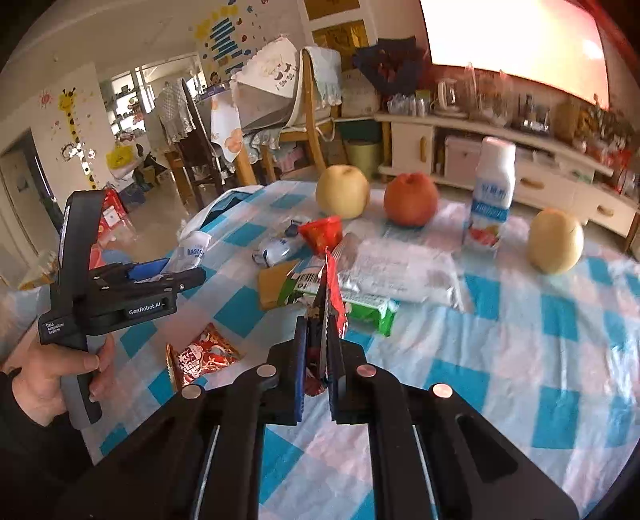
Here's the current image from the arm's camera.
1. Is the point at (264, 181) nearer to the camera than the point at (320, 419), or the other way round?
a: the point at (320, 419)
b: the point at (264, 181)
a
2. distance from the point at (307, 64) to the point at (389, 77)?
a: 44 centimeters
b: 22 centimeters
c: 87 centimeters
a
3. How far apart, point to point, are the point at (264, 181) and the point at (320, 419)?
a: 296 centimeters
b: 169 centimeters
b
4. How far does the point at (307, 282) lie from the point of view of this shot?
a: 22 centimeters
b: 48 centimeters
a
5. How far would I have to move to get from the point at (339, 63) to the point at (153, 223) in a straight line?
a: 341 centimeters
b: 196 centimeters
b
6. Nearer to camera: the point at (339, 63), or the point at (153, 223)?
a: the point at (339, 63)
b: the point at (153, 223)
a
